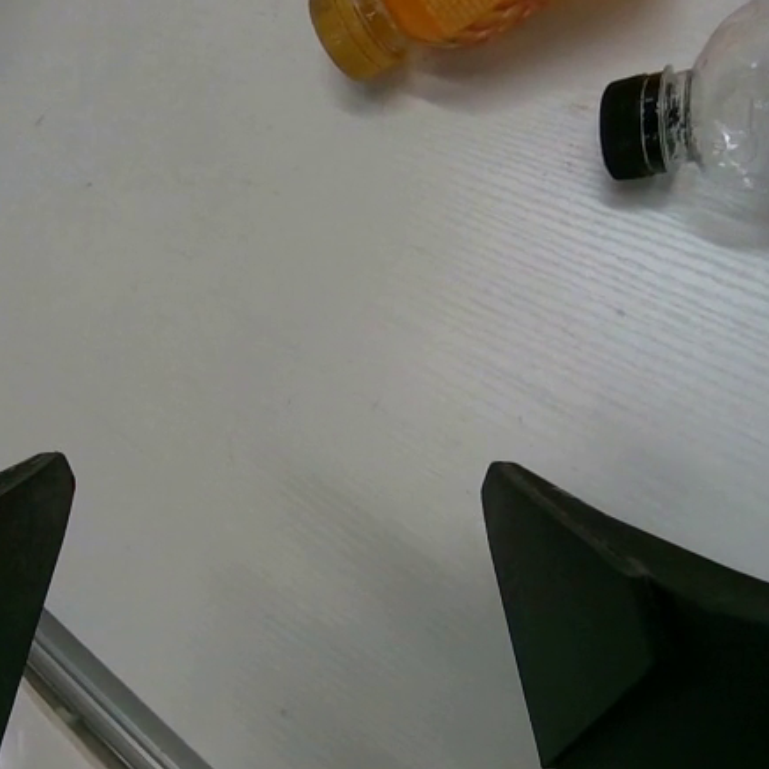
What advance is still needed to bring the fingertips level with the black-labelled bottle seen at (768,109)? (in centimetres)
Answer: 9.9 cm
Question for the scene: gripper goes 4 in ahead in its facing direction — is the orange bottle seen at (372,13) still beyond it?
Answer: yep
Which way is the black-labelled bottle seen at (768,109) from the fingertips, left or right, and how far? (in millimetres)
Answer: right by 132 mm
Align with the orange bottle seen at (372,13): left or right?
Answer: right
